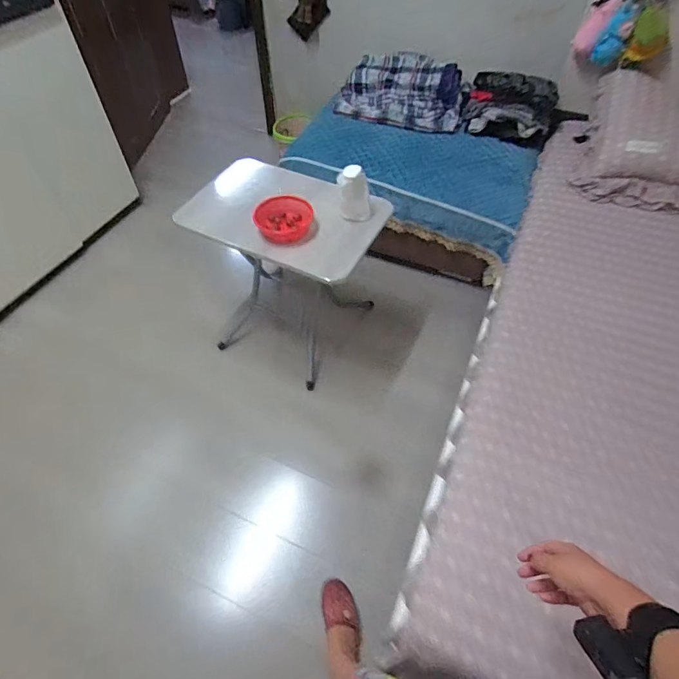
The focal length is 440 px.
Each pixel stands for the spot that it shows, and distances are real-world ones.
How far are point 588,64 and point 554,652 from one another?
5.863ft

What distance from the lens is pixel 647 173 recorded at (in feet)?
4.584

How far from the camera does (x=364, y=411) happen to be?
153.4 cm

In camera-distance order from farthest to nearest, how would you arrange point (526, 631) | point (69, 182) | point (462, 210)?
point (69, 182), point (462, 210), point (526, 631)

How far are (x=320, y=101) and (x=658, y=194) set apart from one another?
61.17 inches

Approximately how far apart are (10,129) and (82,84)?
1.105 ft

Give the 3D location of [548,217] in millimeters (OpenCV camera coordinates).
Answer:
(671, -392, 1397)

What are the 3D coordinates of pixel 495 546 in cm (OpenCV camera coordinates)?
(29.8, 39.5, 83.0)

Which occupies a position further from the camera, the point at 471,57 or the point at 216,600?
the point at 471,57

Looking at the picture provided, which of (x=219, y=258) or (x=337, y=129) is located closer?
(x=219, y=258)

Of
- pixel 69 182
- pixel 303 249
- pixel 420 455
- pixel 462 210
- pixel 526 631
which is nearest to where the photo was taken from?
pixel 526 631

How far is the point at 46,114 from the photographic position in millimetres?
1609

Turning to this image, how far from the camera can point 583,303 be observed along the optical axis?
121.1cm

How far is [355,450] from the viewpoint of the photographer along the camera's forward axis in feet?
4.866

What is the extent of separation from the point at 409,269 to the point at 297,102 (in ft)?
3.572

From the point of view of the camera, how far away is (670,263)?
1.240 metres

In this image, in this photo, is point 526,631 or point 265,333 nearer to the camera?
point 526,631

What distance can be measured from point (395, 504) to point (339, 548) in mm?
217

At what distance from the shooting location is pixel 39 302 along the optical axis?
5.777 ft

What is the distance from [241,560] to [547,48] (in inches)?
82.07

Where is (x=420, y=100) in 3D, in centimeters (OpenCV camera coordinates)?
(32.6, -96.4, 175.7)

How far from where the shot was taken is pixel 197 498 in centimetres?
148.0

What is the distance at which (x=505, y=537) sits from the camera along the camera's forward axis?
0.842m
